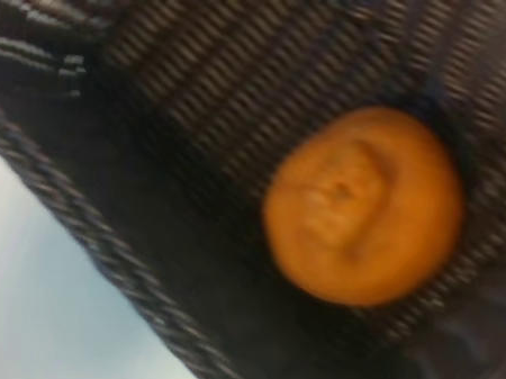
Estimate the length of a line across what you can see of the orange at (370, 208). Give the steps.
True size ≈ 9.5 cm
Edges: (281, 270), (447, 155)
Size in pixels = √((447 − 281)² + (270 − 155)²) = 202 px
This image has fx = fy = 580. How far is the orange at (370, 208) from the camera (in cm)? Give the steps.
Depth = focal length × true size / size in pixels = 580 × 9.5 / 202 = 27.3 cm
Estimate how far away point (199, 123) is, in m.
0.33
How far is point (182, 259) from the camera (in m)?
0.28
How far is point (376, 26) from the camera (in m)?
0.31
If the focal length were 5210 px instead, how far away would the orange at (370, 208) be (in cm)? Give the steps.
Depth = focal length × true size / size in pixels = 5210 × 9.5 / 202 = 245.0 cm
